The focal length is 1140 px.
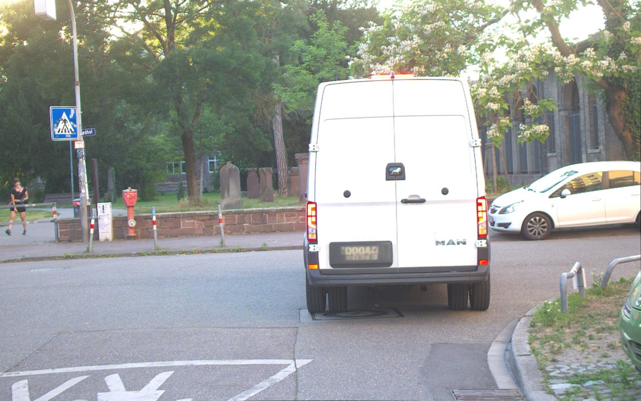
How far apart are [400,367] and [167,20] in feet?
151

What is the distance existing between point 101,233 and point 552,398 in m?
21.6

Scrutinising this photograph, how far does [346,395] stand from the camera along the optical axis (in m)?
8.60

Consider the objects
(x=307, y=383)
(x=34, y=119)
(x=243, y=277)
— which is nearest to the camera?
(x=307, y=383)

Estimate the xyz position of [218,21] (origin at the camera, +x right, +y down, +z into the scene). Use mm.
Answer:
(-4659, -8077, 53228)

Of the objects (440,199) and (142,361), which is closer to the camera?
(142,361)

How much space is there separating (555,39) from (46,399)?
2350 centimetres

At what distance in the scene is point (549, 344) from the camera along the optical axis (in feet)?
32.8

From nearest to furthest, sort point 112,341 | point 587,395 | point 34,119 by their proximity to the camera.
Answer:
1. point 587,395
2. point 112,341
3. point 34,119

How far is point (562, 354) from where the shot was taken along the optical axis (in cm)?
937

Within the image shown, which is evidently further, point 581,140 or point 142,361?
point 581,140

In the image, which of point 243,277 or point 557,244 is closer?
point 243,277

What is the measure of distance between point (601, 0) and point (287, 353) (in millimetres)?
19314

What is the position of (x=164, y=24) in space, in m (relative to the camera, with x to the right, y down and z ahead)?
(-6.07, -6.71, 45.02)

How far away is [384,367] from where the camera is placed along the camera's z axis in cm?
969

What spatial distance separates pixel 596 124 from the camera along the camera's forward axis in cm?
4511

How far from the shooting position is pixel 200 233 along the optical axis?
2857 cm

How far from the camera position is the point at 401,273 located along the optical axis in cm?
1174

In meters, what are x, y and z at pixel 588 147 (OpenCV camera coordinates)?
(11.27, -2.03, 47.73)

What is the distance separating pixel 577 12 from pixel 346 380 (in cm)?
2058

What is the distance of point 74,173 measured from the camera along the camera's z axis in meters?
69.8

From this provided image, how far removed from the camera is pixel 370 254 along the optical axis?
11781 millimetres

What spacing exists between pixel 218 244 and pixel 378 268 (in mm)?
15254
